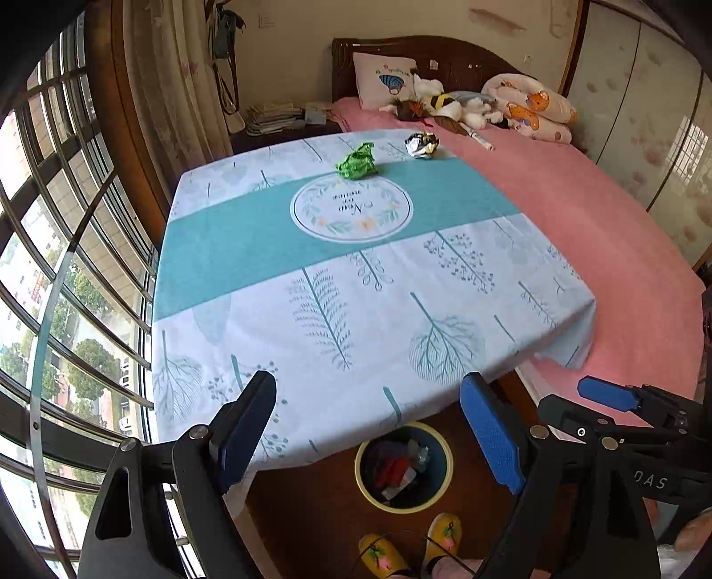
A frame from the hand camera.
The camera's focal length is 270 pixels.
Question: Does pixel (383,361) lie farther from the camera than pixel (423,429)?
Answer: No

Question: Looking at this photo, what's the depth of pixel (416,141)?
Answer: About 53.0 cm

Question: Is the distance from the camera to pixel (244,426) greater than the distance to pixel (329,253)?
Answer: No

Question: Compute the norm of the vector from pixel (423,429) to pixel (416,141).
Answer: About 68.8 cm

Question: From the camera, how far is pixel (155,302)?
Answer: About 30.7 cm

